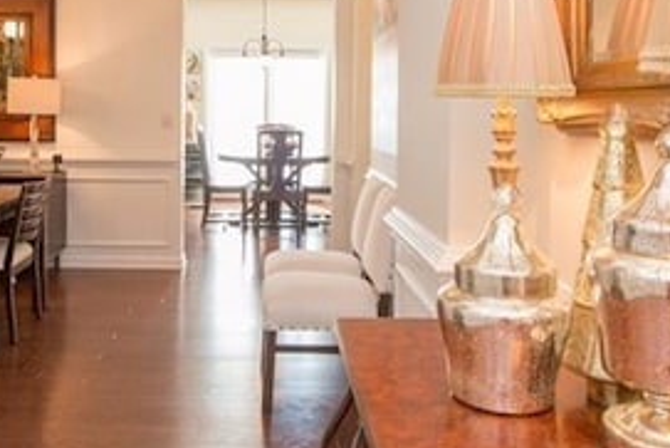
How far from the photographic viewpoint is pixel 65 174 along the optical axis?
5749 mm

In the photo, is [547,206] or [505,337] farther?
[547,206]

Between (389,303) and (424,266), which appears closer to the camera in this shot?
(424,266)

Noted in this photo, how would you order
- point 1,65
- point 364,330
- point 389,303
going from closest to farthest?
point 364,330
point 389,303
point 1,65

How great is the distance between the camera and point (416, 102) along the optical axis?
2353mm

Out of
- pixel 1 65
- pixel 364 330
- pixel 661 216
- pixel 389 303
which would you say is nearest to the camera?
pixel 661 216

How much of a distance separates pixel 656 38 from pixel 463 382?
66 centimetres

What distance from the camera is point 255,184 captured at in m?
7.95

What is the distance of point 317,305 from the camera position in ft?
10.3

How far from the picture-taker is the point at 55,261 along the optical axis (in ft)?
18.3

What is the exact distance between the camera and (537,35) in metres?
1.25

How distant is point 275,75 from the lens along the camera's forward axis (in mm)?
10465

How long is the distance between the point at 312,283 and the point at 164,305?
6.45ft

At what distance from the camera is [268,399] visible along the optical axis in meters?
3.25

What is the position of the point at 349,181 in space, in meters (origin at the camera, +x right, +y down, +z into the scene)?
(0.10, -0.34, 5.86)

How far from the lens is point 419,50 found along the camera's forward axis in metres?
2.29

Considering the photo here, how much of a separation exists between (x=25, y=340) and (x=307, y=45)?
7162mm

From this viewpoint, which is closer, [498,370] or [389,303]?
[498,370]

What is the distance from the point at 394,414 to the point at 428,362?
234 mm

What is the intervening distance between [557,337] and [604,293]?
14 cm

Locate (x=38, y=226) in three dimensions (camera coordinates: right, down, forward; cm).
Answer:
(-182, 1, 449)

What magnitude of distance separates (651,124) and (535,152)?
563 mm

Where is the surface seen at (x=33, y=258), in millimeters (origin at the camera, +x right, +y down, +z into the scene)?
(-1865, 207, 4525)
